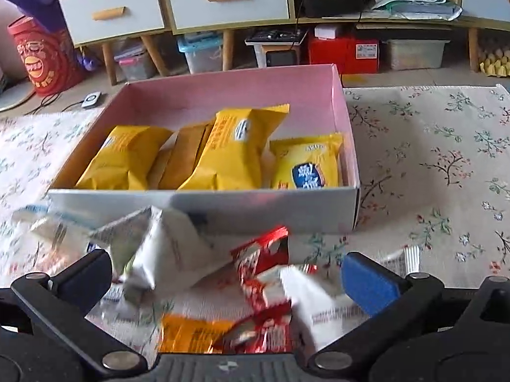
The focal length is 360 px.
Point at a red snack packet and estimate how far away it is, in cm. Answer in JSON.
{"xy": [253, 257], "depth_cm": 22.1}
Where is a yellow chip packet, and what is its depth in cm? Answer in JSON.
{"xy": [123, 163], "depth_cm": 30.3}
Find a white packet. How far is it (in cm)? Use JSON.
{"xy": [324, 310], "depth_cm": 16.9}
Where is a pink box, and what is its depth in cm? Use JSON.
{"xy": [177, 101], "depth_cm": 43.1}
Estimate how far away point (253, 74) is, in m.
0.398
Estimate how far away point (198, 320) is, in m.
0.214
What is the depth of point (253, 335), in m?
0.176
